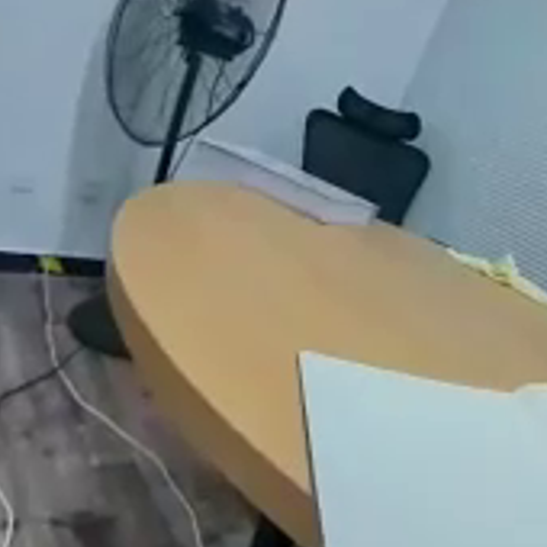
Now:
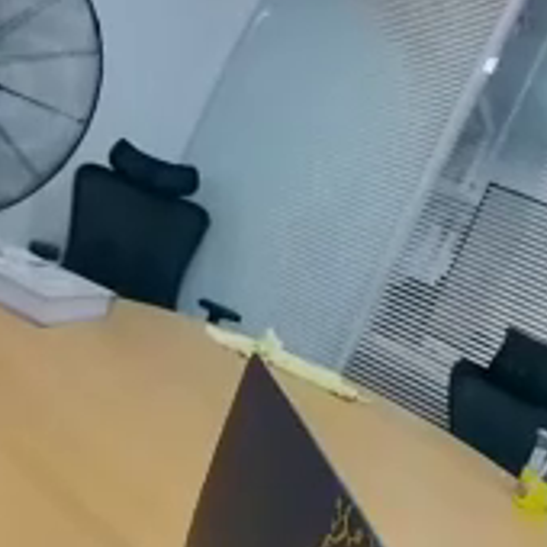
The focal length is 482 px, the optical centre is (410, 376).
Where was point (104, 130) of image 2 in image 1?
[327, 80]
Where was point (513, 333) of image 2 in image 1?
out of view
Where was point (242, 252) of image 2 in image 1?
[462, 197]
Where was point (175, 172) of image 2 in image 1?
[397, 117]
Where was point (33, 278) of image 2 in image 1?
[308, 183]
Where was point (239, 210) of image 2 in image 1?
[458, 157]
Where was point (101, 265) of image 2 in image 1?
hidden
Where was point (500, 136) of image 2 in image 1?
out of view
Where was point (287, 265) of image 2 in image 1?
[503, 211]
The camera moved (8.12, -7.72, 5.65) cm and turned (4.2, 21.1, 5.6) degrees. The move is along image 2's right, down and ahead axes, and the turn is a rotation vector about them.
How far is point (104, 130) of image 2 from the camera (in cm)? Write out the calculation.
In image 1: (327, 80)
Lens distortion: too large to triangulate
Depth: about 155.1 cm
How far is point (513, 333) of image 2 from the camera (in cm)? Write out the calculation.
In image 1: out of view, so can't triangulate
Depth: about 124.7 cm
